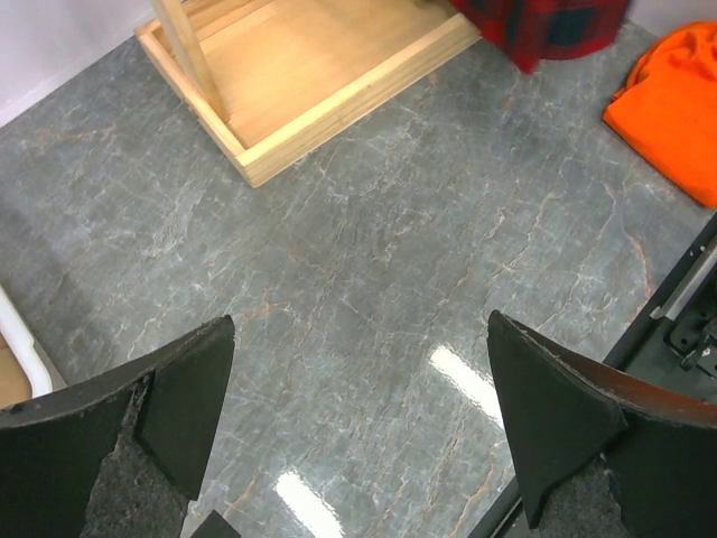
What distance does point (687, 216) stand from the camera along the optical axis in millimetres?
513

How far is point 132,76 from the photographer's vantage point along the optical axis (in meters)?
0.559

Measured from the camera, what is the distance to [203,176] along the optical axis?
0.518 metres

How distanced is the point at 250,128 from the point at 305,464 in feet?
1.268

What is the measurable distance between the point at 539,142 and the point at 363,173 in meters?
0.222

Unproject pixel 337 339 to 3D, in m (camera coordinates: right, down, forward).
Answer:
(-0.029, 0.072, 0.464)

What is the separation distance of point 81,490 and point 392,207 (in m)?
0.459

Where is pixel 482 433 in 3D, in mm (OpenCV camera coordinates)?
(118, 163, 437)

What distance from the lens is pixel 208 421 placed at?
0.125 meters

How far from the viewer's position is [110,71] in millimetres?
562

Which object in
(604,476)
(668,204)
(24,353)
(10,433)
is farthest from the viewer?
(668,204)

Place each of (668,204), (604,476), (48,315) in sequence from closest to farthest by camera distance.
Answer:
(604,476), (48,315), (668,204)

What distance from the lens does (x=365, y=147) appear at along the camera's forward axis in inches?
21.00

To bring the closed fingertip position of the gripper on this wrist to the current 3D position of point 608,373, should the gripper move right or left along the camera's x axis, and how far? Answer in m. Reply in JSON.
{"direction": "right", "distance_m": 0.054}

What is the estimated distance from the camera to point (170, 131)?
536 mm

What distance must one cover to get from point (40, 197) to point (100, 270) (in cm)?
12.3

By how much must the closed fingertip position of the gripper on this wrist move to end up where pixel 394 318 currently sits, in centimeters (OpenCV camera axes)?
(3.4, 3.3, 32.2)

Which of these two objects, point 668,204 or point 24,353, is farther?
point 668,204

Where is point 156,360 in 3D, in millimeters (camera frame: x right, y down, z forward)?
(-49, 21, 103)

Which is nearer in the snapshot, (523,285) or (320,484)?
(320,484)

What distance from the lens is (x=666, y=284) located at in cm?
48.9

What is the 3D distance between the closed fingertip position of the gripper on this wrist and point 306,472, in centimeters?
33.2

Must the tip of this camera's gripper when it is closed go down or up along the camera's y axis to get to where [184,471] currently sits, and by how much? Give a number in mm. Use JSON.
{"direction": "down", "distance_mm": 31}

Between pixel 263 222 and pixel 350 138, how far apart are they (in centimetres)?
14.9

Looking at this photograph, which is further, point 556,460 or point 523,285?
point 523,285

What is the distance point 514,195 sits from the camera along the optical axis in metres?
0.517

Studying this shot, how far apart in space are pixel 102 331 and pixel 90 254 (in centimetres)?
9.0
